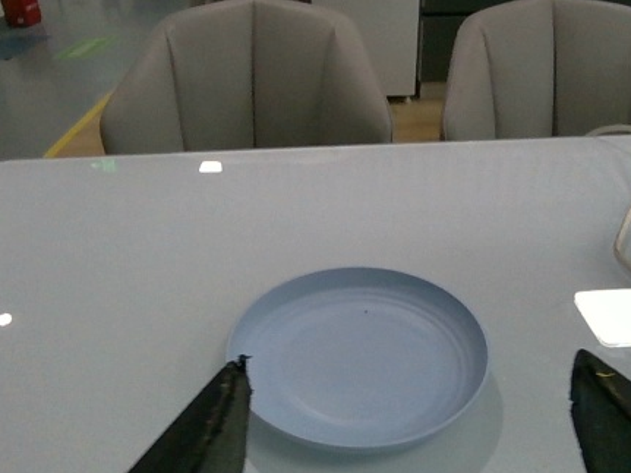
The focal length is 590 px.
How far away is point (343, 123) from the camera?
3.095 feet

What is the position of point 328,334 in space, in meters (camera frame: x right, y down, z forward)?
(0.011, 0.081, 0.487)

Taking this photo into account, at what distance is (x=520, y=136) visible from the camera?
3.259 ft

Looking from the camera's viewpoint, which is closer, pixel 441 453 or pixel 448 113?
pixel 441 453

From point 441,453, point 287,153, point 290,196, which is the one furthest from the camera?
point 287,153

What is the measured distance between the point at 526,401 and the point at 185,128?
0.78 m

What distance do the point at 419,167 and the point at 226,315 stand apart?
1.219 feet

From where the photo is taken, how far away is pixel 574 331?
477 mm

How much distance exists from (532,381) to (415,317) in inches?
4.36

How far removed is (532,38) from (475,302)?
65.8cm

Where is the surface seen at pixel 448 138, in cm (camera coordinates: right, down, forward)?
(21.2, -15.6, 91.8)

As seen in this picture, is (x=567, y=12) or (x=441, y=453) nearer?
(x=441, y=453)

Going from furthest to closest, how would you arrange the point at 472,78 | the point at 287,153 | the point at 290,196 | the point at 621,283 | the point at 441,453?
the point at 472,78, the point at 287,153, the point at 290,196, the point at 621,283, the point at 441,453

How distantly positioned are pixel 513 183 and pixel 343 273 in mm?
317

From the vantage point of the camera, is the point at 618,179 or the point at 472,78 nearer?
the point at 618,179

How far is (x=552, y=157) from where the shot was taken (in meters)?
0.78

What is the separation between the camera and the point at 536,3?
1.01 m

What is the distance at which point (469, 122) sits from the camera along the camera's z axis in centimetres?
93.1

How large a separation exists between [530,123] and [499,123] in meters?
0.06

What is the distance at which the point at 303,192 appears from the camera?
2.393 ft

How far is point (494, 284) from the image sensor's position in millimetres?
539

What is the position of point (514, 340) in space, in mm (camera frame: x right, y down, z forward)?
(163, 85, 471)

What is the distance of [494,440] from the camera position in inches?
15.26
